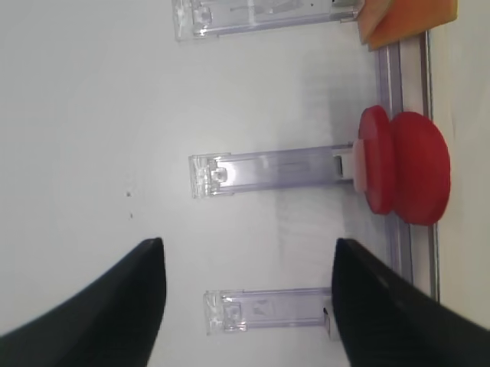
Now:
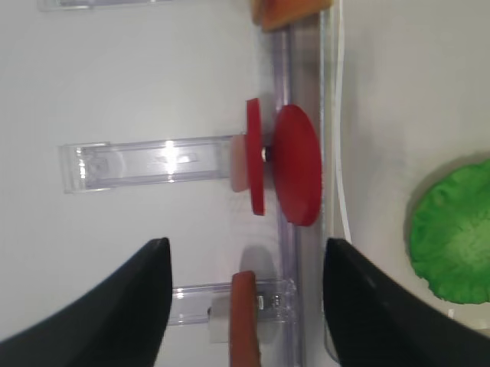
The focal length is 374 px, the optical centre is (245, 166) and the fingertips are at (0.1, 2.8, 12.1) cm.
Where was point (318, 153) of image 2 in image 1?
[447, 152]
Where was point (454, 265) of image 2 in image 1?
out of view
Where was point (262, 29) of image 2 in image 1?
[368, 48]
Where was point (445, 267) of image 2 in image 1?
out of view
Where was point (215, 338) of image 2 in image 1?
[333, 337]
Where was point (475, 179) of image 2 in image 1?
out of view
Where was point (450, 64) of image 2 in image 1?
out of view
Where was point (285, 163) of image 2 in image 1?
[406, 166]
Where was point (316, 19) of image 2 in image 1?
[423, 36]
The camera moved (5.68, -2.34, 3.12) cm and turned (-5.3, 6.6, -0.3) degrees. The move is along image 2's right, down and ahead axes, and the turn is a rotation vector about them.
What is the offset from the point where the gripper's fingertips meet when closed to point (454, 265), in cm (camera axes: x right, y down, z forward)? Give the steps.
In image 1: out of view, so can't triangulate
Estimated depth ≈ 29.9 cm
Right of the camera ≈ 16.5 cm
Down from the camera ≈ 7.8 cm
Offset = (right, down, depth) - fingertips = (16.5, 7.8, 29.9) - (0.1, 2.8, 12.1) = (16.4, 5.0, 17.8) cm
Between the fingers? no
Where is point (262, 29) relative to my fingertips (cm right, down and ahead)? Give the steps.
In image 1: (368, 48)
Lens distortion: small
With the camera's turn undone = (368, 48) rotated by (5.3, -6.6, 0.3) degrees = (326, 14)
Shift in x = 326 - 262 = 64 px
Pixels from centre = 326 - 245 = 81 px
Depth = (focal length × move right - pixels from centre × move ahead) / shift = (374 × 5.68 - 81 × 3.12) / 64 = (2124.32 - 252.72) / 64 = 1871.6 / 64 = 29.2 cm
Right of the camera = (x - centre x) × depth / focal length = (262 - 245) × 29.2 / 374 = 1.3 cm
Down from the camera = (y - centre y) × depth / focal length = (29 - 166) × 29.2 / 374 = -10.7 cm
Offset = (right, down, depth) - fingertips = (1.3, -10.7, 29.2) - (0.1, 2.8, 12.1) = (1.2, -13.5, 17.1) cm
Between the fingers? no
